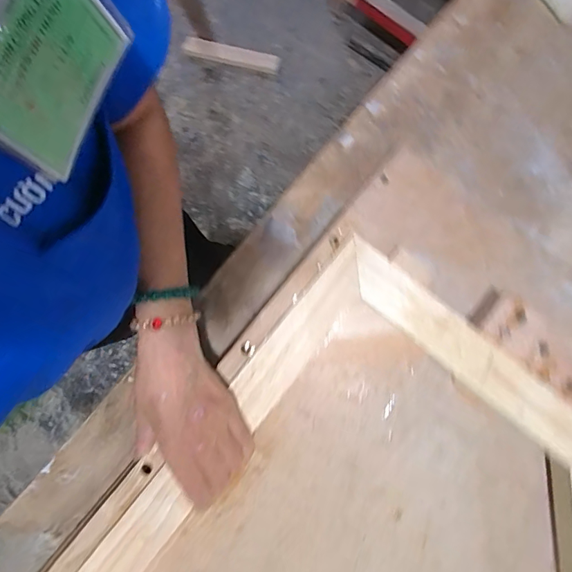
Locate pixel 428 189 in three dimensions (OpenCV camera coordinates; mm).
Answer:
(153, -106, 448)

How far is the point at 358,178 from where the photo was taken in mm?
456

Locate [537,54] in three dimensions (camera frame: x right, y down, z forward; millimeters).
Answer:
(300, -278, 480)

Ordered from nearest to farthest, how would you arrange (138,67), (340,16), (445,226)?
(138,67)
(445,226)
(340,16)

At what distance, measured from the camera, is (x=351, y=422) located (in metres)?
0.432

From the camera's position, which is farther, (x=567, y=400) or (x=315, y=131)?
(x=315, y=131)

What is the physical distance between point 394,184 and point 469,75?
16.4cm

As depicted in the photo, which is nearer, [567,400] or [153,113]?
[153,113]

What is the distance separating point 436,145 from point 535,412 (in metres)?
0.281

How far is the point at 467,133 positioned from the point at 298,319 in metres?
0.286

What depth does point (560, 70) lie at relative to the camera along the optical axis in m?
0.473

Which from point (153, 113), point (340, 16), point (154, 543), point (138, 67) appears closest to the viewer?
point (138, 67)

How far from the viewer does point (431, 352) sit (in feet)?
1.302

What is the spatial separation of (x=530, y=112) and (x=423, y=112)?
0.124 m

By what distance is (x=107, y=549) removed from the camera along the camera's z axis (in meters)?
0.394

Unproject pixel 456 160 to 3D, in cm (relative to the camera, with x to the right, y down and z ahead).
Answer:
(18.9, -14.0, 45.7)

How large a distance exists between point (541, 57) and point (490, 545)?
52.4cm

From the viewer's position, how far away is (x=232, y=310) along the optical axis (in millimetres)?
462

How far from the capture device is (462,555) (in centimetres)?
41.5

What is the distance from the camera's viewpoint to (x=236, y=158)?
124.1 cm

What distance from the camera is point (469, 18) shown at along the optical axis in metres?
0.474

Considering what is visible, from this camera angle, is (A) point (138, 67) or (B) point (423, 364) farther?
(B) point (423, 364)

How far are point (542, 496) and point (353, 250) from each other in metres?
0.284
